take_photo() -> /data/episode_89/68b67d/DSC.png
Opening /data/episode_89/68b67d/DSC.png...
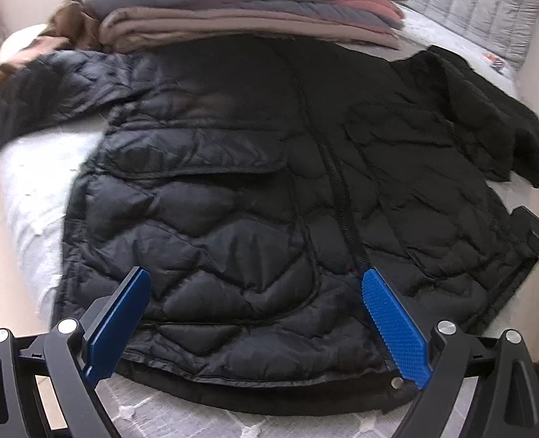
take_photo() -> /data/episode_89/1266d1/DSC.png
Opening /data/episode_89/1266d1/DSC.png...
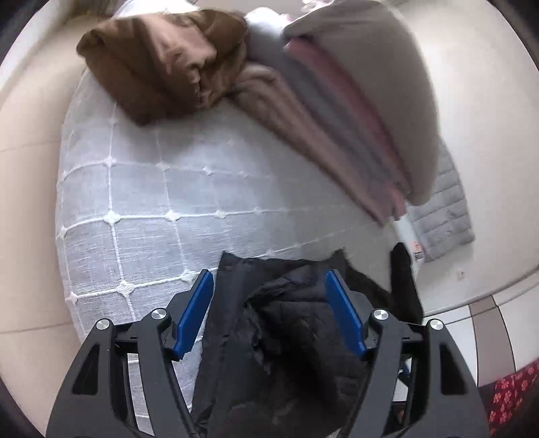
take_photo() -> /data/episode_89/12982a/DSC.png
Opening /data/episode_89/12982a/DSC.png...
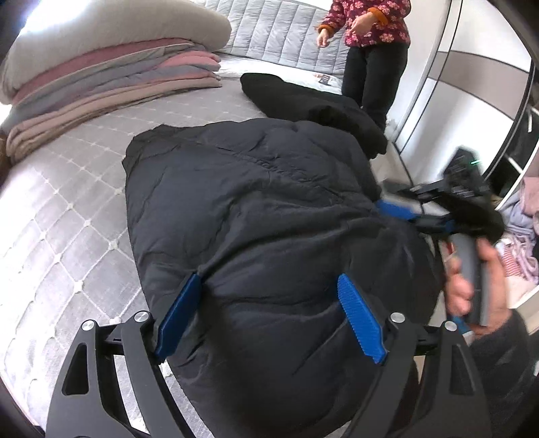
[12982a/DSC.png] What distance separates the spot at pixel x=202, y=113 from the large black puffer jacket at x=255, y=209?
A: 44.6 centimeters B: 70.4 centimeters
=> A
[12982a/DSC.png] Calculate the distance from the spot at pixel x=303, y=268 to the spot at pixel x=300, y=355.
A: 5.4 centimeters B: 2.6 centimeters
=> A
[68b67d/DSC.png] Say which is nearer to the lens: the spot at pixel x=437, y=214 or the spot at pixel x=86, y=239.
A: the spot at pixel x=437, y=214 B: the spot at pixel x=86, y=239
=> B
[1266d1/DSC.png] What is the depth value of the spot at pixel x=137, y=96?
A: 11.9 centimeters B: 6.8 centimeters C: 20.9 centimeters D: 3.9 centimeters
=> C
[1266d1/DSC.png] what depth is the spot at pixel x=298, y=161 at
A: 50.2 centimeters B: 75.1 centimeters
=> A
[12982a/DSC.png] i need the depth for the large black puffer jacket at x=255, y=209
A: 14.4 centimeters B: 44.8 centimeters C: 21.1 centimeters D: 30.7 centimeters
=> A
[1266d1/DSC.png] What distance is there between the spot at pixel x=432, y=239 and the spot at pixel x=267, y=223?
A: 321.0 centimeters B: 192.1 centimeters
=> B
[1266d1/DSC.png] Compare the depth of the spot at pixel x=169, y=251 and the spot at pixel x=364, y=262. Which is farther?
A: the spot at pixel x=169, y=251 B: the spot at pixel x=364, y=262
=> B
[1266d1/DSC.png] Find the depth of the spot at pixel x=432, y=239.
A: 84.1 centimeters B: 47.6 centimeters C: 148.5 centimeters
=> C
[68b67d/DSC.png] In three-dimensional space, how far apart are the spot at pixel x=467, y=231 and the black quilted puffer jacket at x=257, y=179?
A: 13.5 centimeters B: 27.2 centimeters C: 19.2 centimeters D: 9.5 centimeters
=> B
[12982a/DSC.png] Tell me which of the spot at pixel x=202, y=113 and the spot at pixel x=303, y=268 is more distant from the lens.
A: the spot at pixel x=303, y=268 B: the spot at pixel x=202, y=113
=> B
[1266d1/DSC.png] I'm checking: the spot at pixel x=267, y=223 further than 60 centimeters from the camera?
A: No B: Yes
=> A
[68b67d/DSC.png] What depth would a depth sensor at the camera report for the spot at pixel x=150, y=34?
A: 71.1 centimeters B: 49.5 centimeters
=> B
